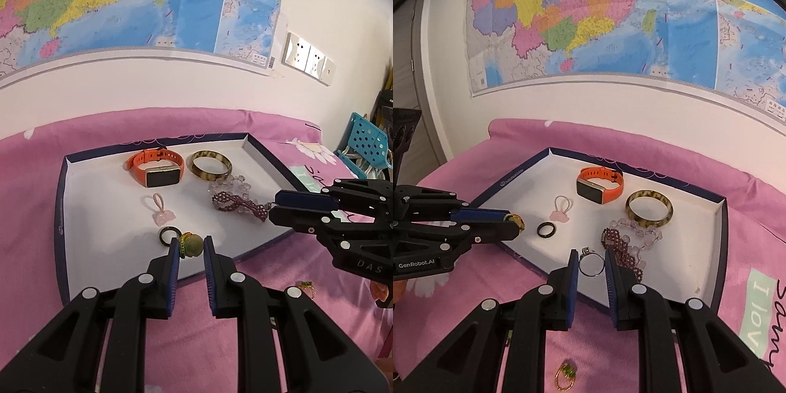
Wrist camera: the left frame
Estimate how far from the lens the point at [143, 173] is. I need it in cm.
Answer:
Depth: 20.6 cm.
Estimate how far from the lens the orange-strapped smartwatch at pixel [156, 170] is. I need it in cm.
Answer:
Depth: 20.7 cm.
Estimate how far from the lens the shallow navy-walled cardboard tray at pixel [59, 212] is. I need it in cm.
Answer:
Depth: 14.3 cm.
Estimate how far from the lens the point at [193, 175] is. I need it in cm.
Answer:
Depth: 24.9 cm.
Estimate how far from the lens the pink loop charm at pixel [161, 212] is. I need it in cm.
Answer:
Depth: 19.6 cm.
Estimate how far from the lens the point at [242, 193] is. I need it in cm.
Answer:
Depth: 23.1 cm.
